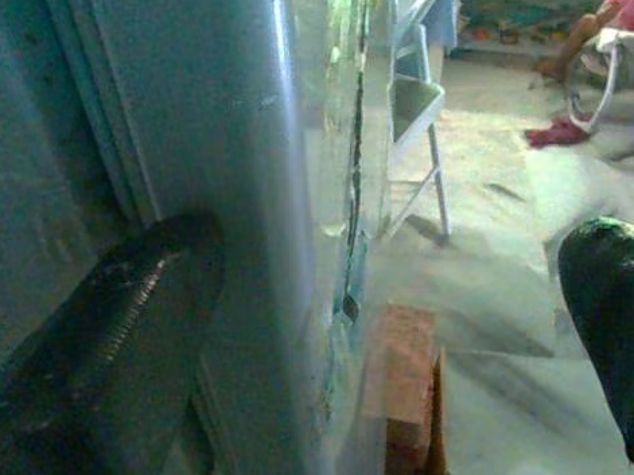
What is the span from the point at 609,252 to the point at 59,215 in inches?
3.69

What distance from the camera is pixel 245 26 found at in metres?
0.079

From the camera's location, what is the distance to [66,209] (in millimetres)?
98

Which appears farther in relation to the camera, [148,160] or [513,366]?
[513,366]

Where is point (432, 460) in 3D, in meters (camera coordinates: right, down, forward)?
(0.174, 0.335, 0.821)

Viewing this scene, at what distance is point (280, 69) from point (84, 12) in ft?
0.095

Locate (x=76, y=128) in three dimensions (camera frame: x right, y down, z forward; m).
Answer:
(-0.039, -0.018, 0.092)

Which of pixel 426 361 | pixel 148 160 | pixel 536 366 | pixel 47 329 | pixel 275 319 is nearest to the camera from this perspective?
pixel 47 329

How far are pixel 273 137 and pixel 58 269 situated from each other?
49mm

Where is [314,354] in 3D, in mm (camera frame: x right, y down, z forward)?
(-1, 28, 134)

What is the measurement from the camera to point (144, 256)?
0.270ft

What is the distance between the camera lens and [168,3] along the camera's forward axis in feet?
0.255

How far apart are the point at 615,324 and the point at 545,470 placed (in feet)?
3.005

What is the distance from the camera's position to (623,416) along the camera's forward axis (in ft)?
0.260

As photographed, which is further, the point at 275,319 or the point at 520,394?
the point at 520,394

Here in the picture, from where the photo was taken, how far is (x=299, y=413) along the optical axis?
0.458 feet

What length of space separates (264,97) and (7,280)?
6.3 cm

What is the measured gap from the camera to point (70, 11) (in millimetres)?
81

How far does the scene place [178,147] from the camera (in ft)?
0.301

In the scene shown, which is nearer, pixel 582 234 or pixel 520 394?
pixel 582 234

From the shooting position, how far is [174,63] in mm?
83

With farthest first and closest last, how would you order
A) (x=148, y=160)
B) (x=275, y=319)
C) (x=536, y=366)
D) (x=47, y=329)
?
(x=536, y=366) → (x=275, y=319) → (x=148, y=160) → (x=47, y=329)

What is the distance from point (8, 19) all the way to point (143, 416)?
0.058m
